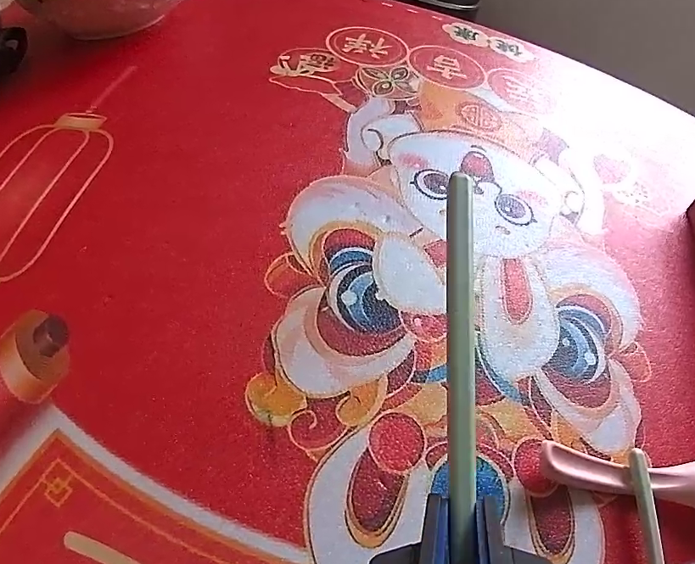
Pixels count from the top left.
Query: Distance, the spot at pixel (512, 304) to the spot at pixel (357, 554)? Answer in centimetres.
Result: ~15.5 cm
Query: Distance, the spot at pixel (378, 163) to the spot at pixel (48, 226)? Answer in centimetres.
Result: ~20.1 cm
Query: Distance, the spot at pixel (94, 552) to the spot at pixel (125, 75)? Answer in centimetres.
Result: ~33.2 cm
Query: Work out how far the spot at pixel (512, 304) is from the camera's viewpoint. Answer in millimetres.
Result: ~269 mm
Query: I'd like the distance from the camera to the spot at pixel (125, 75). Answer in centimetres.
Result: ~35.9 cm
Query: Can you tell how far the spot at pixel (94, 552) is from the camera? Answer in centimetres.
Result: ~16.3 cm
